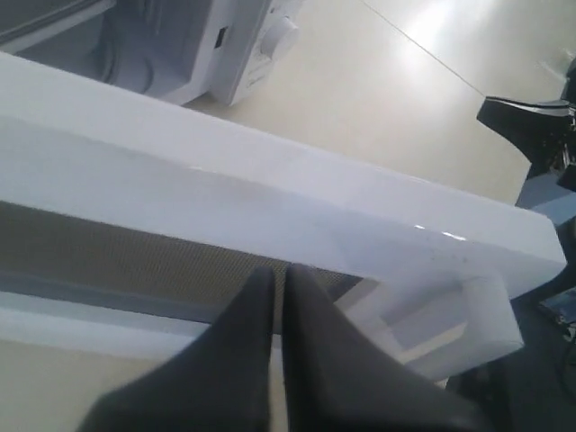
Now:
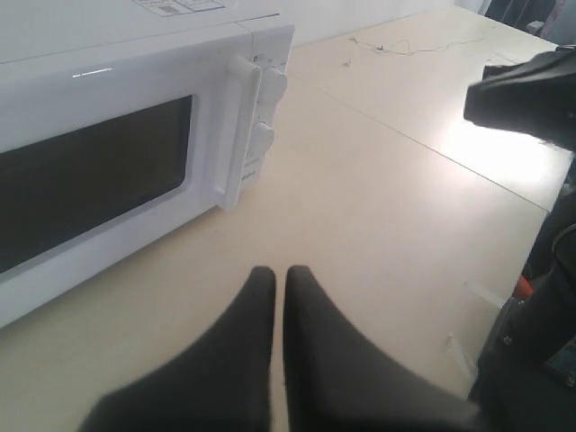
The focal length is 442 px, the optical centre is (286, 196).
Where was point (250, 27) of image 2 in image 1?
out of view
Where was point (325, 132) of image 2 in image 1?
[329, 29]
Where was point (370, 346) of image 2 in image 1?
on the gripper
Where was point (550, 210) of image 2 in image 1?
hidden
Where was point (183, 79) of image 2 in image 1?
out of view
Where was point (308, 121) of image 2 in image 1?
[310, 13]
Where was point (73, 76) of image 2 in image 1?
out of view
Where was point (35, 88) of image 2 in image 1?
out of view
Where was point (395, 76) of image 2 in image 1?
out of view
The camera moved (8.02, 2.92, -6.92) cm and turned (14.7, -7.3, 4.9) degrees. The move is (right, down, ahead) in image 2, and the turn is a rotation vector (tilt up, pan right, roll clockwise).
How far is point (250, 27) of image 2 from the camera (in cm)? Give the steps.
Same point in image 1: out of view, so can't triangulate
Depth by eye ≈ 46.5 cm
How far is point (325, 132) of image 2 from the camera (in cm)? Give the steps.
Same point in image 1: (329, 29)
Lens distortion: small
Corrected for the turn = (329, 29) rotated by (-14.7, 7.3, -4.9) degrees = (373, 143)
Disparity in x = 373 - 325 = 48 px
Pixels from centre = 373 - 286 = 87 px
Depth = (focal length · move right - pixels from centre · move ahead) / disparity = (442 · 8.02 - 87 · (-6.92)) / 48 = (3544.84 - (-602.04)) / 48 = 4146.88 / 48 = 86.4 cm
